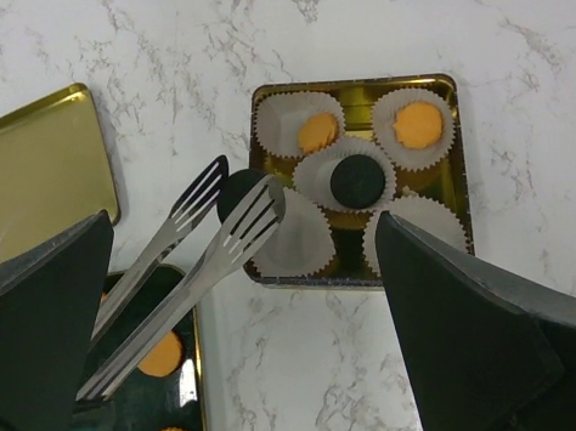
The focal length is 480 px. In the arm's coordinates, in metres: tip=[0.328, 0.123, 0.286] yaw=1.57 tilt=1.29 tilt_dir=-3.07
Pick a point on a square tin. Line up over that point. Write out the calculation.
Square tin: pixel (334, 281)
Where the gripper would land: (325, 316)
Offset right in the image ≈ 0.013 m
Offset up in the image ≈ 0.020 m
Image right, in the arm's axes = (cos(yaw), sin(yaw)) = (cos(1.57), sin(1.57)) = (0.001, 1.000)
Image up, in the arm's axes = (-sin(yaw), cos(yaw)) = (-1.000, 0.001)
Move = offset right × image right + offset up × image up = 0.013 × (0.001, 1.000) + 0.020 × (-1.000, 0.001) = (-0.020, 0.013) m
Goal = tip + move = (0.328, 0.123) + (-0.020, 0.013) = (0.308, 0.136) m
Length of the move = √((-0.020)² + 0.013²) = 0.024 m
Already lined up (within 0.02 m)? 0.024 ≥ 0.02, so no
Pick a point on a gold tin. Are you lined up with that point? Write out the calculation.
Gold tin: pixel (359, 86)
Where the gripper would land: (325, 316)
Offset right in the image ≈ 0.048 m
Offset up in the image ≈ 0.186 m
Image right, in the arm's axes = (cos(yaw), sin(yaw)) = (cos(1.57), sin(1.57)) = (0.001, 1.000)
Image up, in the arm's axes = (-sin(yaw), cos(yaw)) = (-1.000, 0.001)
Move = offset right × image right + offset up × image up = 0.048 × (0.001, 1.000) + 0.186 × (-1.000, 0.001) = (-0.186, 0.048) m
Goal = tip + move = (0.328, 0.123) + (-0.186, 0.048) = (0.142, 0.171) m
Length of the move = √((-0.186)² + 0.048²) = 0.192 m
Lined up (within 0.02 m)? 0.192 ≥ 0.02, so no
